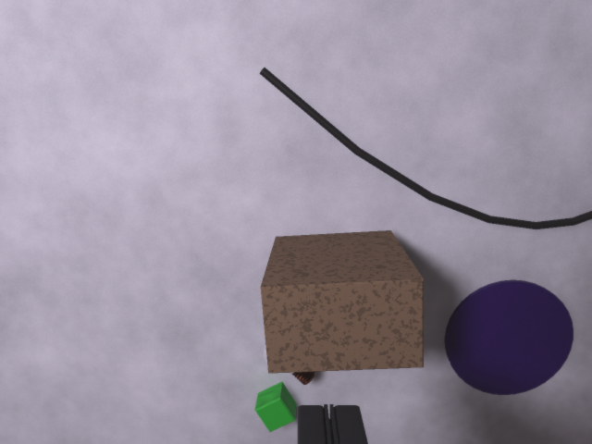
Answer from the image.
Question: Seen from the camera, which is farther off, the coaster seen at (509, 337) or the box seen at (341, 303)?
Options: the coaster | the box
Answer: the coaster

Question: Seen from the camera, which is farther off, point (543, 423) or point (402, 126)?
Options: point (543, 423) | point (402, 126)
Answer: point (543, 423)

Question: Say the depth of the block seen at (276, 406).
Options: 25.4 inches | 13.1 inches
Answer: 13.1 inches

